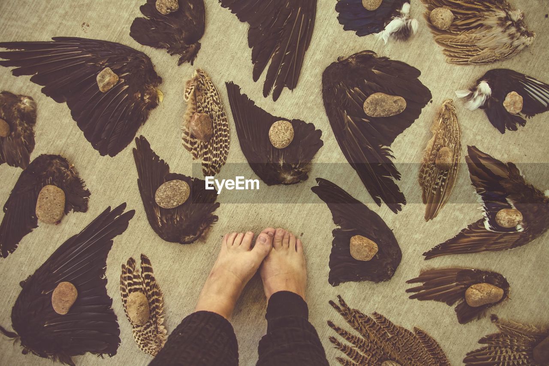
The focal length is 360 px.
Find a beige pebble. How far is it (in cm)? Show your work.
Location: (384, 105)
Edge pixels: (363, 106), (405, 104)
Span in pixels = √((405 - 363)² + (106 - 104)²) = 42 px
Actual span ≈ 11.4 cm
Distance from the camera = focal length · actual span / span in pixels = 360 · 11.4 / 42 = 97.7 cm
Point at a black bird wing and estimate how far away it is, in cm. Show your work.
Location: (367, 128)
Edge pixels: (365, 50), (380, 204)
Span in pixels = √((380 - 365)² + (204 - 50)²) = 155 px
Actual span ≈ 42.5 cm
Distance from the camera = focal length · actual span / span in pixels = 360 · 42.5 / 155 = 98.7 cm
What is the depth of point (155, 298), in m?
0.996
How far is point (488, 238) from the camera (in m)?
0.982
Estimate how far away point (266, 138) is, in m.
0.998
